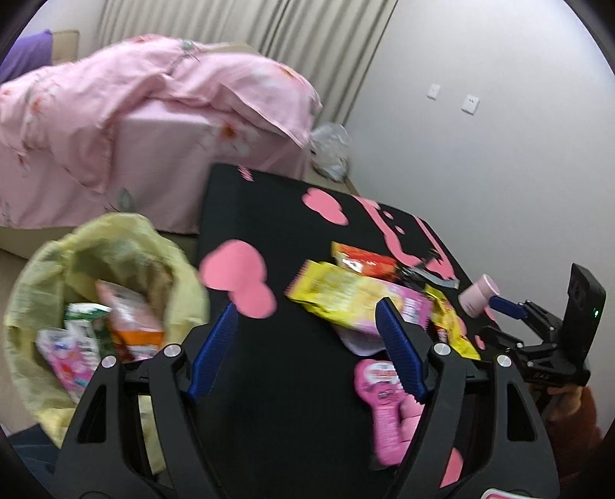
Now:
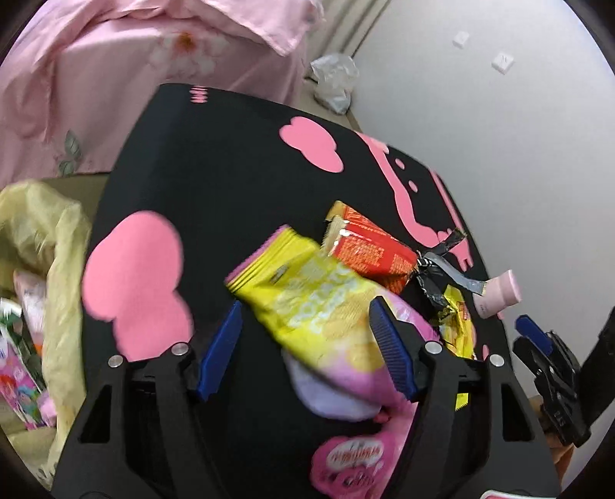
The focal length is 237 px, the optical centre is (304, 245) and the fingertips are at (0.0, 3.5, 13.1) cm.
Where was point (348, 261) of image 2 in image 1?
[352, 271]
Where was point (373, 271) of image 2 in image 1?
[370, 274]
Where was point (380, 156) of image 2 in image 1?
[372, 211]
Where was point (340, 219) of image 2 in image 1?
[341, 253]
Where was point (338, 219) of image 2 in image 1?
[339, 254]
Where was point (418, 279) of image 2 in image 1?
[404, 282]
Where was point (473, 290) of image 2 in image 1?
[450, 286]
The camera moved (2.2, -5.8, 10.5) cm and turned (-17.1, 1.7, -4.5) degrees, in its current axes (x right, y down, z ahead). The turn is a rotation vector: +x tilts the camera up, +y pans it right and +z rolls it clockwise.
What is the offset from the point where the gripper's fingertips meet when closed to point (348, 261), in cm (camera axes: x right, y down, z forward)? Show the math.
Same point in image 1: (352, 271)
Lens distortion: small
Without the rotation = (352, 271) rotated by (17.1, -1.7, 4.5) degrees = (346, 203)
Disparity in y = 203 − 261 = -58 px
Pixels from centre = 203 − 245 = -42 px
Depth = (focal length × move down − pixels from centre × move ahead) / disparity = (237 × (-5.8) − (-42) × 10.5) / (-58) = (-1374.6 − (-441)) / (-58) = -933.6 / (-58) = 16.1 cm
Right of the camera = (x − centre x) × depth / focal length = (348 − 304) × 16.1 / 237 = 3.0 cm
Down from the camera = (y − centre y) × depth / focal length = (261 − 245) × 16.1 / 237 = 1.1 cm
From the fingertips = (right, down, depth) − fingertips = (3.0, 1.1, 16.1) − (0.0, 3.5, 13.1) = (3.0, -2.4, 3.0) cm
Would the fingertips close on that exact spot? no
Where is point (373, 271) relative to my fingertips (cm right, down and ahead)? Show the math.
Same point in image 1: (370, 274)
Lens distortion: small
Without the rotation = (370, 274) rotated by (17.1, -1.7, 4.5) degrees = (363, 208)
Disparity in y = 208 − 271 = -63 px
Pixels from centre = 208 − 245 = -37 px
Depth = (focal length × move down − pixels from centre × move ahead) / disparity = (237 × (-5.8) − (-37) × 10.5) / (-63) = (-1374.6 − (-388.5)) / (-63) = -986.1 / (-63) = 15.7 cm
Right of the camera ≈ 4.7 cm
Down from the camera ≈ 1.8 cm
From the fingertips = (right, down, depth) − fingertips = (4.7, 1.8, 15.7) − (0.0, 3.5, 13.1) = (4.7, -1.7, 2.6) cm
Would the fingertips close on that exact spot? no
